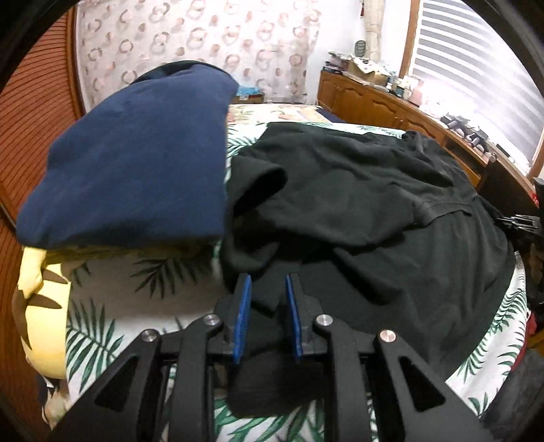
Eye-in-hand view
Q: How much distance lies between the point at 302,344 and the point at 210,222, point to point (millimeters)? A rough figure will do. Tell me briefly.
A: Roughly 76 mm.
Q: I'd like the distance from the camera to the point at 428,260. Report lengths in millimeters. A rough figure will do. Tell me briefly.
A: Roughly 149 mm.
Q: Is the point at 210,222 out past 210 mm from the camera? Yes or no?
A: No.
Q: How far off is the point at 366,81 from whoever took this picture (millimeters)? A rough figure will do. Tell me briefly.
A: Maybe 1336 mm.
